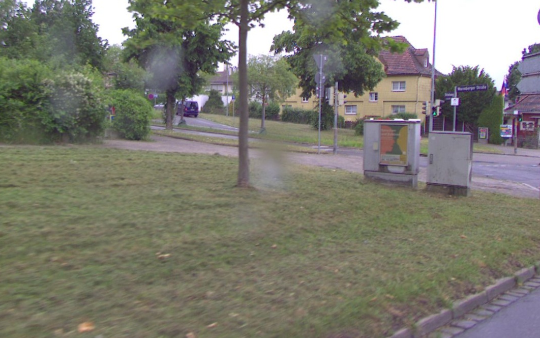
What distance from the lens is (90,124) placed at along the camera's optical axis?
16956 millimetres

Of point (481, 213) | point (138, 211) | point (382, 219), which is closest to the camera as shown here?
point (138, 211)

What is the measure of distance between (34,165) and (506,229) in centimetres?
768

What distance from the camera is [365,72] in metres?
46.0

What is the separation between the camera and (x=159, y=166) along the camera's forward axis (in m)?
10.2

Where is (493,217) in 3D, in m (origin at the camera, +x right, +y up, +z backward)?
(3.48, -0.71, -8.56)

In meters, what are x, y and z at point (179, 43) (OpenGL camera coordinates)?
(-4.49, 6.01, -24.49)

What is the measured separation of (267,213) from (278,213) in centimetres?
16

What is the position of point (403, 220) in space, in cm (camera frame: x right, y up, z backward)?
(189, -70, -763)

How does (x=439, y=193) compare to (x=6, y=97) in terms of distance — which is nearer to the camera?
(x=439, y=193)

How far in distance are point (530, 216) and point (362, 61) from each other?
3817cm

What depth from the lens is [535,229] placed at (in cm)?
775

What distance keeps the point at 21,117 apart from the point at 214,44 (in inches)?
560

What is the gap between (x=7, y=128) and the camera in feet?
46.5

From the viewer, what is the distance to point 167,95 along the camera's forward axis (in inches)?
1104

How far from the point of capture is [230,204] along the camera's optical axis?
24.2ft

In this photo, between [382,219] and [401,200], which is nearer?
[382,219]

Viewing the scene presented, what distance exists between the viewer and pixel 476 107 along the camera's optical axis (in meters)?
48.2

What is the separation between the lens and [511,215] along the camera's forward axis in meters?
8.91

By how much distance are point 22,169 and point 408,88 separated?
5469cm

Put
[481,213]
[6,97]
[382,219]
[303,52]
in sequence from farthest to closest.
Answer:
1. [303,52]
2. [6,97]
3. [481,213]
4. [382,219]

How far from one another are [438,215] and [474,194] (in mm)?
2976

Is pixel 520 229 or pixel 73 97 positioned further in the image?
pixel 73 97
